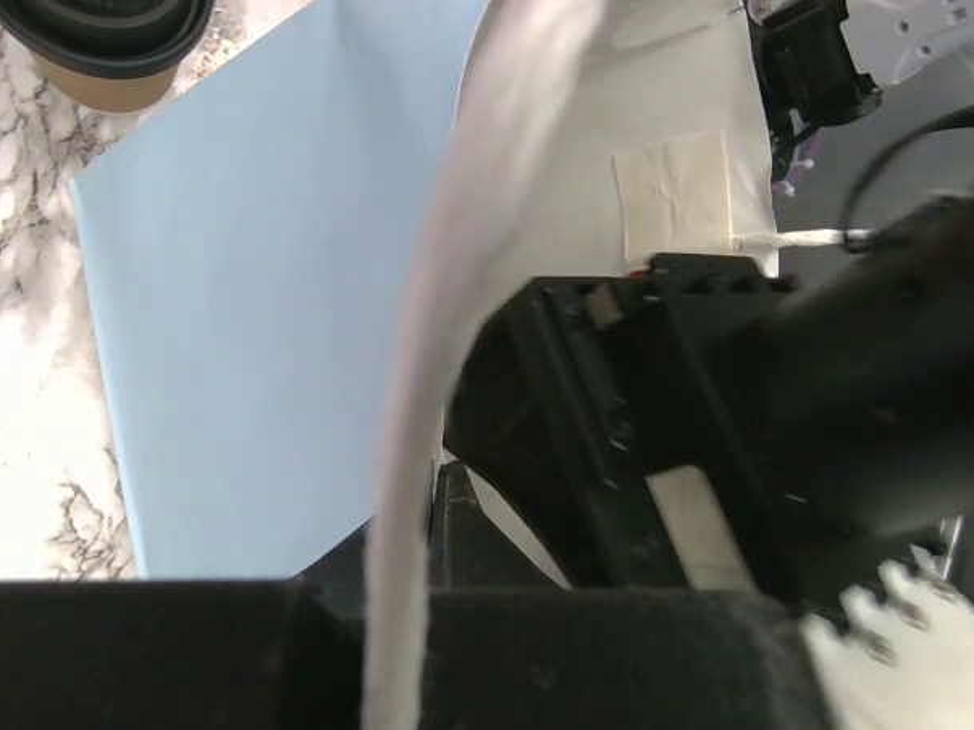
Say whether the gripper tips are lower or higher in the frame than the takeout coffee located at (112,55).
lower
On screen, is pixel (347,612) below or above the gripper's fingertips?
below
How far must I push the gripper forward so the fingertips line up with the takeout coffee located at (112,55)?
18.6 centimetres
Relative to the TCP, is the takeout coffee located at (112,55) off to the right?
nope
